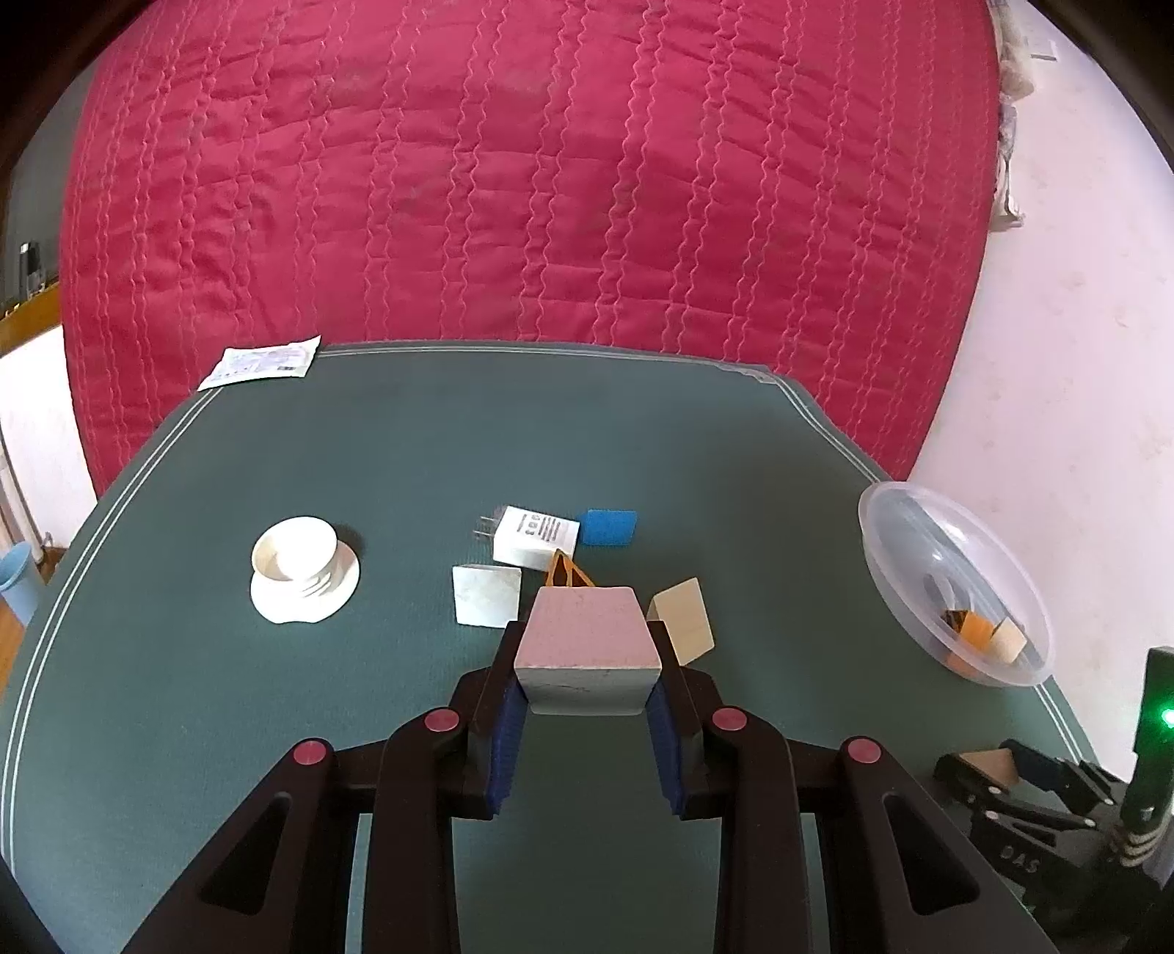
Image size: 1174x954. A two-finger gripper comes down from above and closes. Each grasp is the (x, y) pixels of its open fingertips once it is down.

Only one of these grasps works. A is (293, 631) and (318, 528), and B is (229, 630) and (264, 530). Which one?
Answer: A

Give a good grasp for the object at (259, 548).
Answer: [[241, 601], [362, 549]]

